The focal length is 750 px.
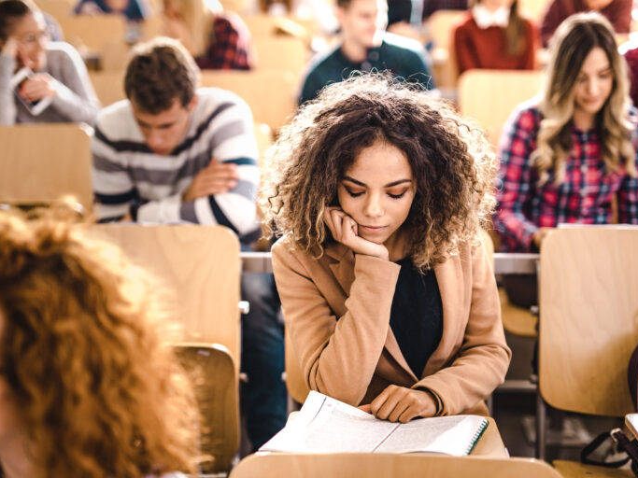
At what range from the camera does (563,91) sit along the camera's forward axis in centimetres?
239

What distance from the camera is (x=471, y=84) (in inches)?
130

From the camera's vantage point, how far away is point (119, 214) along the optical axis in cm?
246

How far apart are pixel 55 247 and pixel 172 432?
10.5 inches

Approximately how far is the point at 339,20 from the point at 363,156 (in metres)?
2.18

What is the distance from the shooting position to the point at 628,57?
2.84 m

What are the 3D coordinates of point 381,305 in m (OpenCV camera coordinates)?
(0.12, 0.13, 1.41)

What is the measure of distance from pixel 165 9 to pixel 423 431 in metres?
2.99

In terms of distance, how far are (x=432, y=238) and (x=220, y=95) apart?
1.21m

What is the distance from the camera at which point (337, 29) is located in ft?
16.6

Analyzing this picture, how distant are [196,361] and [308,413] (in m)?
0.46

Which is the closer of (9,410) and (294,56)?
(9,410)

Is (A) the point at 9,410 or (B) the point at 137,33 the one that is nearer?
(A) the point at 9,410

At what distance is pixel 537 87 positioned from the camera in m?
3.32

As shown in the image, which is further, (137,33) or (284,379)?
(137,33)

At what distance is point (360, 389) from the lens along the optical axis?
4.62ft

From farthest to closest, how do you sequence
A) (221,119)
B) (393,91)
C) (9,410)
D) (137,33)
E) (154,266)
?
(137,33) > (221,119) > (154,266) > (393,91) > (9,410)

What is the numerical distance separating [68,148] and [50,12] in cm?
302

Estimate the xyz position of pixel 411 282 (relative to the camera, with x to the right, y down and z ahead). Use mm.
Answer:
(189, 89, 1532)

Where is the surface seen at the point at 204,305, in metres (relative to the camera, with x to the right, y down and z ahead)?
(-0.28, 0.16, 1.85)

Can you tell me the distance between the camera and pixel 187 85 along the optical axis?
2.30m

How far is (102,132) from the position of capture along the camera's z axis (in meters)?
2.47

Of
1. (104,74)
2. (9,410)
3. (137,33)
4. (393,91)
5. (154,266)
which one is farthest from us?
(137,33)
